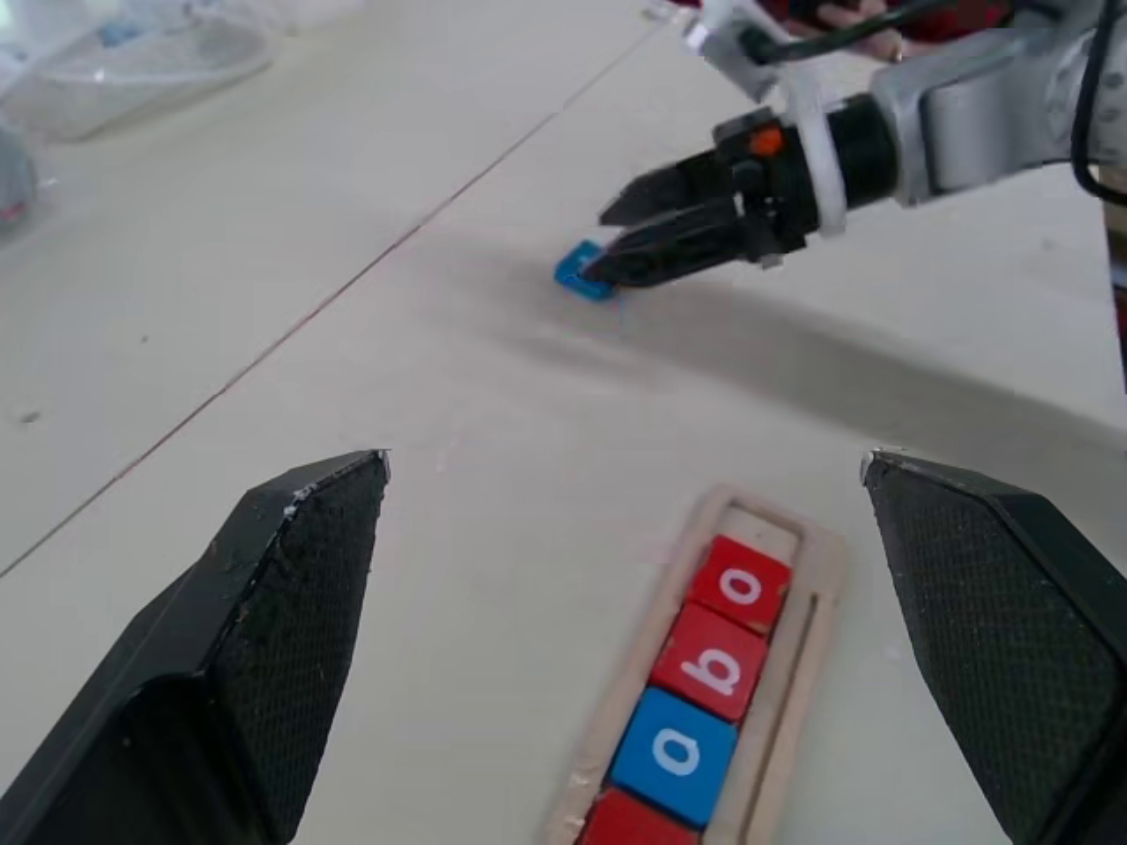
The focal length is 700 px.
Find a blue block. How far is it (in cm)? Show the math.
Pixel: (675, 752)
Endpoints: (625, 732), (723, 781)
Size in pixels = sqrt((723 - 625)**2 + (781 - 732)**2) = 110 px
Real size ~ 3.2 cm
Distance from the camera = focal length * real size / size in pixels = 700 * 3.2 / 110 = 20.4 cm
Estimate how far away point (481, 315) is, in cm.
33.7
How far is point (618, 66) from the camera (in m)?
0.549
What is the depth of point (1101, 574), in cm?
6.4
